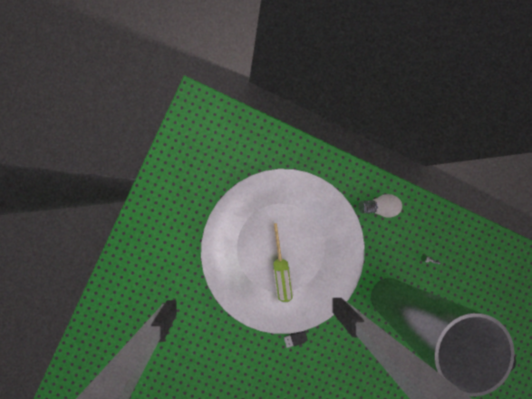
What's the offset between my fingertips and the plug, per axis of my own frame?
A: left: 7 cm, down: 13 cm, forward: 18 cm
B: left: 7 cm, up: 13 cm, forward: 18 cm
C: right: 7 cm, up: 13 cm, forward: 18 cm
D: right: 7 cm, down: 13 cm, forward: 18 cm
D: right: 7 cm, down: 13 cm, forward: 18 cm

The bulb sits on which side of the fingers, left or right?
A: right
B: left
A: right

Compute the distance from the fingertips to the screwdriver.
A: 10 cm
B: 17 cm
B: 17 cm

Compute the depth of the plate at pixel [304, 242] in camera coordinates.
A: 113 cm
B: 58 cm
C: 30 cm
C: 30 cm

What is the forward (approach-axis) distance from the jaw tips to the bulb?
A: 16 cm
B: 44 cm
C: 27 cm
A: 16 cm

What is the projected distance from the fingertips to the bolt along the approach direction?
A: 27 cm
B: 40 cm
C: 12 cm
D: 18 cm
D: 18 cm

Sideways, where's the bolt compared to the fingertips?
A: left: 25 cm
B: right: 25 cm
B: right: 25 cm

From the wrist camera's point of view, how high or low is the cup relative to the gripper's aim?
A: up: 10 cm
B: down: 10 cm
B: down: 10 cm

